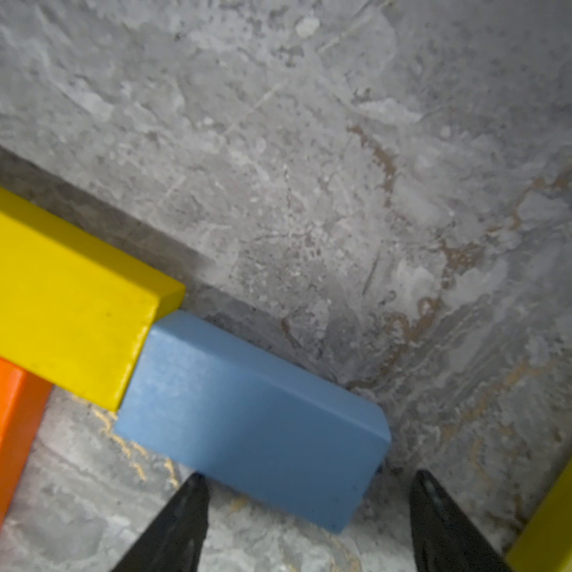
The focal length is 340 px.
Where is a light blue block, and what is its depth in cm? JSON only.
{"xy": [257, 422], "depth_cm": 7.9}
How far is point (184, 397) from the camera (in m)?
0.08
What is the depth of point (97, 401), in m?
0.08
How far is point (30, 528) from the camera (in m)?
0.10
